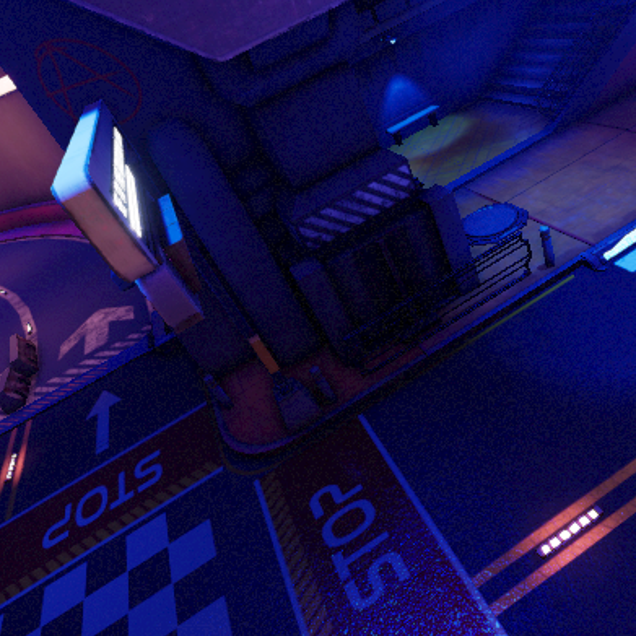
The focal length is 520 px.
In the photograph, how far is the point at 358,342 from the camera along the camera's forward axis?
40.6 feet

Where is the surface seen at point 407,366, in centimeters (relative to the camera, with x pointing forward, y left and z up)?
(1169, -210, -111)

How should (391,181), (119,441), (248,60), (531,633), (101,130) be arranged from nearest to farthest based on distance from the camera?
(101,130) → (531,633) → (248,60) → (391,181) → (119,441)

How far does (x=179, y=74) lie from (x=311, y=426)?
811 cm

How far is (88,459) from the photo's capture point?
14.6 m

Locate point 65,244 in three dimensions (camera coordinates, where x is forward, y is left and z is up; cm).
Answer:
(3241, 1441, 429)

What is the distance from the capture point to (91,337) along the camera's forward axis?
20.6m

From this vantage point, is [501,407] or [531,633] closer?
[531,633]

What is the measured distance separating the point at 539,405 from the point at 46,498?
12212mm

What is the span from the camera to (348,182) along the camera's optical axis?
1129cm

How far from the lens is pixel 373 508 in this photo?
375 inches

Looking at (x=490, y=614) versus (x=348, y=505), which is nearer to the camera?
(x=490, y=614)

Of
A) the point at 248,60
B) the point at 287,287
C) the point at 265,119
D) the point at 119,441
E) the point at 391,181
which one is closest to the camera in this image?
the point at 248,60

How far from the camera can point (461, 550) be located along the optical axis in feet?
26.9

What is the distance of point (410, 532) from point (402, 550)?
33cm

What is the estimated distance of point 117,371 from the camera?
1770cm

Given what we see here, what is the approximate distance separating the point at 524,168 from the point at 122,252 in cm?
1550

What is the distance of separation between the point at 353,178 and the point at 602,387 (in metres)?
6.64

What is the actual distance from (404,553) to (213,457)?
549 cm

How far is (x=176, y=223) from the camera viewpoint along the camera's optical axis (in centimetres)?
554

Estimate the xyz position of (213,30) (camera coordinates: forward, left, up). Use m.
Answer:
(6.89, 1.29, 3.71)

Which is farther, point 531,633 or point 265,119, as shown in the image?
point 265,119

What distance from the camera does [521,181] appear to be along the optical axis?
1585 cm
